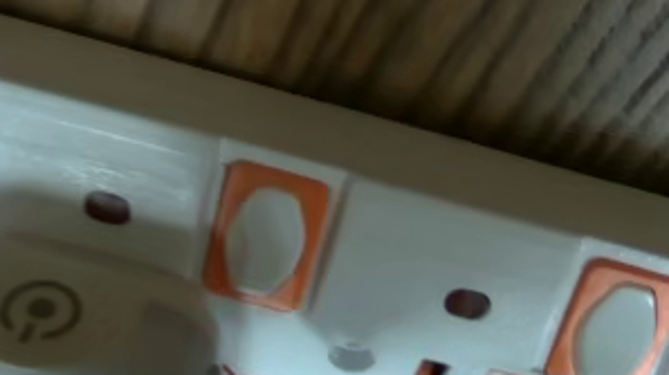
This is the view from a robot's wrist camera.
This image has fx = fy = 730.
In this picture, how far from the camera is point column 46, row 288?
Approximately 0.099 metres.
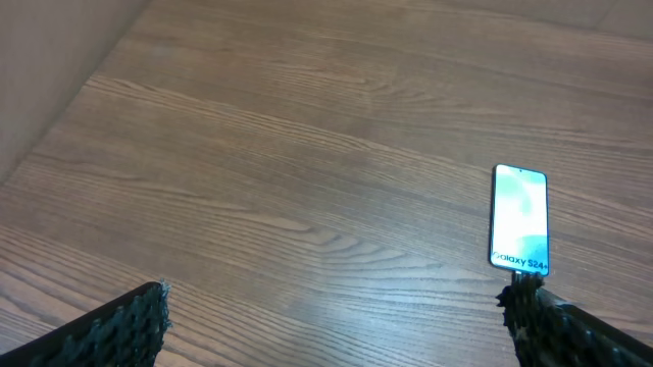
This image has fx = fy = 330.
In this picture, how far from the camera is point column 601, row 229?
Approximately 0.464 metres.
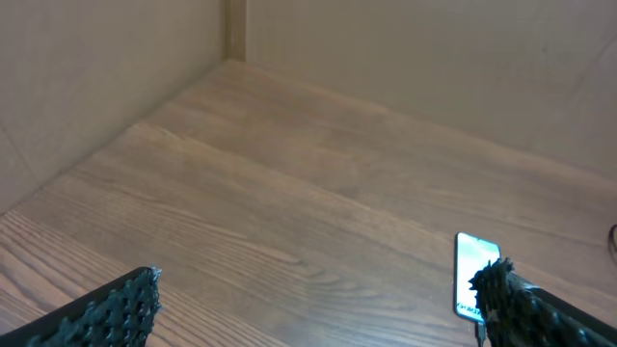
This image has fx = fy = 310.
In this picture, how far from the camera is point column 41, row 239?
Approximately 0.469 metres.
